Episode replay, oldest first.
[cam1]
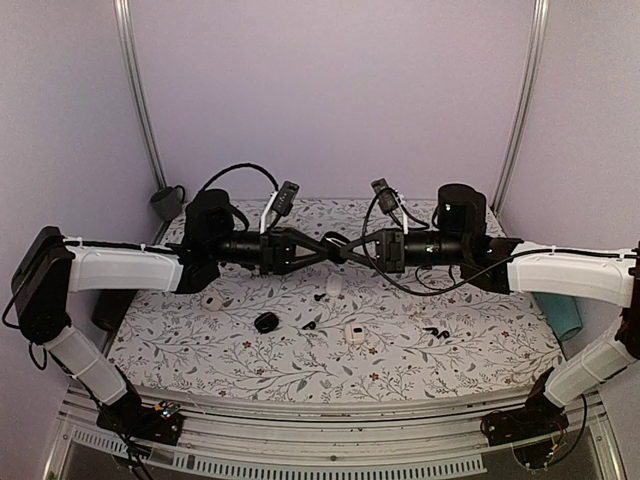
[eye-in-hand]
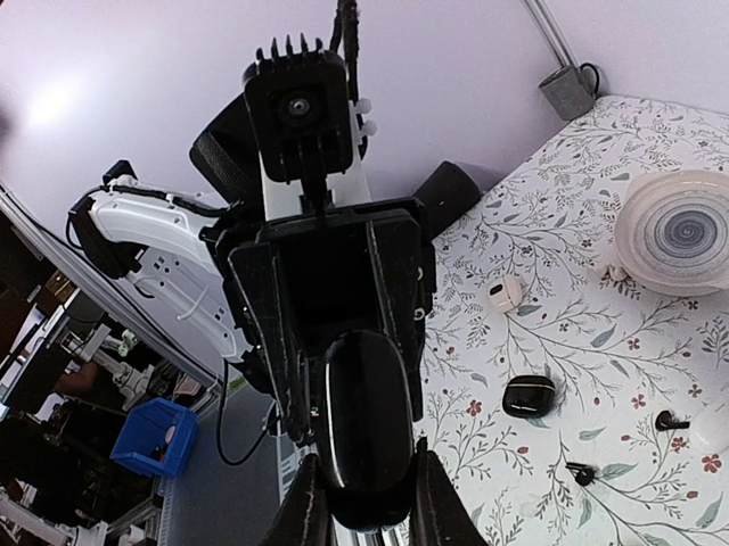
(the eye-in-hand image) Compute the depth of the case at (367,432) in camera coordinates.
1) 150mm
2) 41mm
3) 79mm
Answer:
3
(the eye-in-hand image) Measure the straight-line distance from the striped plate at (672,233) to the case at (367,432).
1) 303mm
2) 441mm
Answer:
2
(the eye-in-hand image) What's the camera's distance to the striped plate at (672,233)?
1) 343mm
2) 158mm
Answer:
1
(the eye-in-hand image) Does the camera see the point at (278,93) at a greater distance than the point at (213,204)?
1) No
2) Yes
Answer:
1
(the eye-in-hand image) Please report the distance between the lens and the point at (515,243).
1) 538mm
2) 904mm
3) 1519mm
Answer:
1
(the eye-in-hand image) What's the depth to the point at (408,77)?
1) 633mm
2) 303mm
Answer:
1
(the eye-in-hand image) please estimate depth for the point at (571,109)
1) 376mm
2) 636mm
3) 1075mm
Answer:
2
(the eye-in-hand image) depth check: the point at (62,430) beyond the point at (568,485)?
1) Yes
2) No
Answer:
1
